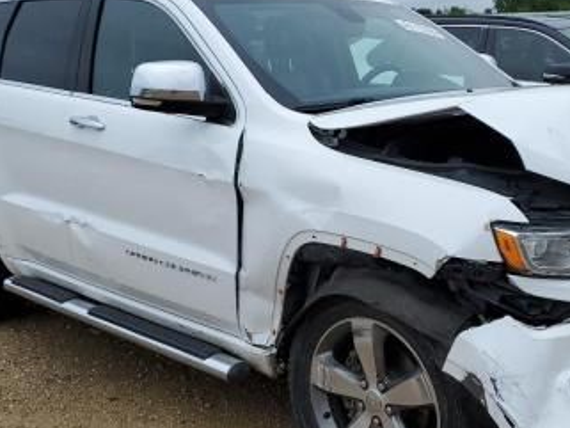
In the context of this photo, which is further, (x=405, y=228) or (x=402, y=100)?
(x=402, y=100)

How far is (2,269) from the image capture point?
16.6 ft

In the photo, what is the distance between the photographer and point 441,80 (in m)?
4.08

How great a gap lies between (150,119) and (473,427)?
6.04ft

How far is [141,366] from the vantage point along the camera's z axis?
462 cm

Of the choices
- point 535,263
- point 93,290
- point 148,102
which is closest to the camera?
point 535,263

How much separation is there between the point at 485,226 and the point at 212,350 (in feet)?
4.49

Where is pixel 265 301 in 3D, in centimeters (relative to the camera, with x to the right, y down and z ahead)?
(-7, 32, 335)

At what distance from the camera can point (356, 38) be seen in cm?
413

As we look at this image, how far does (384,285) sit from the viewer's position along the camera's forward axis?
2.91 metres

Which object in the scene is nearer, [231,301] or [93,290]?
[231,301]

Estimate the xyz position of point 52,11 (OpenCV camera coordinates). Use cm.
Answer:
(-114, -100, 463)

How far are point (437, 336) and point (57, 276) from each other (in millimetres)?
2331

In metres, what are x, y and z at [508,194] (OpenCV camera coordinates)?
(0.69, -0.06, 2.76)

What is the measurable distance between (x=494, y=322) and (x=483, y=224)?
0.95 ft

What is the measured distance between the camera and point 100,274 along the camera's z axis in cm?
415

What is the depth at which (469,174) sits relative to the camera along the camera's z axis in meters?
2.88

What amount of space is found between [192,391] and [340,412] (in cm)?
120

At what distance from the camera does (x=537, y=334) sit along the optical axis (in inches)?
102

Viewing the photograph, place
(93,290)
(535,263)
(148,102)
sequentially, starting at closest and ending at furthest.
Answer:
1. (535,263)
2. (148,102)
3. (93,290)

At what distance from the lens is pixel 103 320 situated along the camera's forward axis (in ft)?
13.1

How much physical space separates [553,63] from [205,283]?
5.54m

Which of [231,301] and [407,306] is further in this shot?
[231,301]
